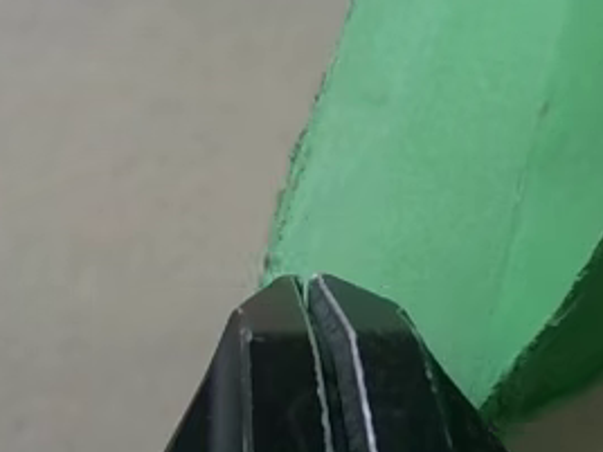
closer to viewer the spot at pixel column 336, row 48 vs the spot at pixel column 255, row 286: spot at pixel column 255, row 286
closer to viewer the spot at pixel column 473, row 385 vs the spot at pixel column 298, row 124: spot at pixel column 473, row 385
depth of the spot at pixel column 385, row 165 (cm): 11.8
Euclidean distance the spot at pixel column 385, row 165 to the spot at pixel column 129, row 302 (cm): 3.8
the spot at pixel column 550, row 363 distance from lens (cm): 10.0
